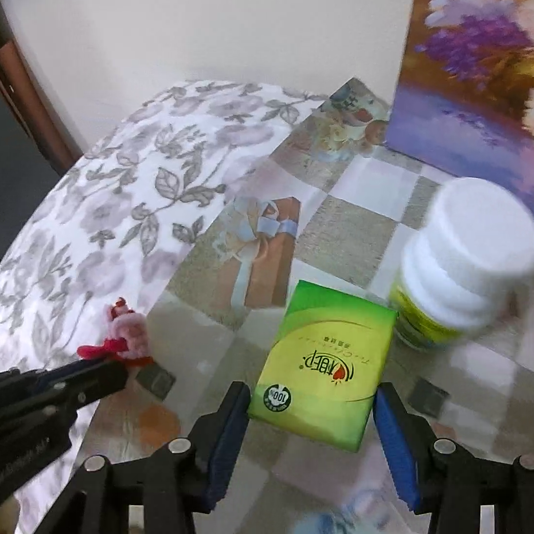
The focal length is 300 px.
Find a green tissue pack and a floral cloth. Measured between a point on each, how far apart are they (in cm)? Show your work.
Green tissue pack: pixel (322, 369), depth ≈ 11.1 cm
Floral cloth: pixel (119, 221), depth ≈ 24.2 cm
Difference in the image plane ≈ 21.8 cm
Depth difference = 24.2 - 11.1 = 13.1 cm
Total distance = √(difference in the image plane² + depth difference²) = √(21.8² + 13.1²) = 25.4 cm
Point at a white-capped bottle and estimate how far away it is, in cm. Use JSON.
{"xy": [480, 241], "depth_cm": 9.5}
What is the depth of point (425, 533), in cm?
13.9
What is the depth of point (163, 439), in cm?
16.6
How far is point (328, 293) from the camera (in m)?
0.124
